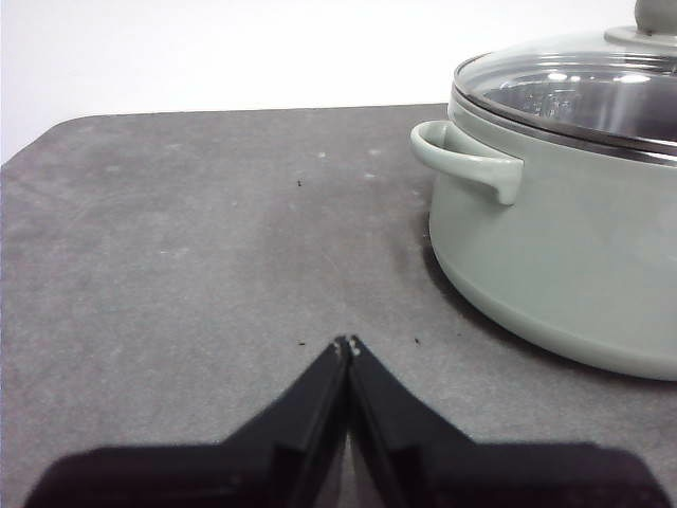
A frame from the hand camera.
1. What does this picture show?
It shows a pale grey-green pot with a glass lid on a dark grey surface, with a dark gripper in the foreground.
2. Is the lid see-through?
Yes, the lid is made of clear material.
3. Give the depth of the steamer located at (571, 264) relative to the camera. Measure in inches. Number only.
9.5
4. Give me the depth of the spot at (12, 435). Measure in inches. Number only.
9.9
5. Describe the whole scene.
A pale pot with a side handle and a clear lid stands on the right, partly cut off by the edge of the photo. The rest of the grey surface is mostly bare apart from a few small dark specks. Dark gripper fingers reach in from the bottom, and the background is plain white.
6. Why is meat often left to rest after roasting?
Resting lets the juices settle so that less of them runs out when the meat is cut.
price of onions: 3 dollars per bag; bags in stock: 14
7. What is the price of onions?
Onions cost 3 dollars per bag.
8. What's the spatial distance between the spot at (497, 108) and the spot at (345, 328)? Measure in inches. Number only.
6.4
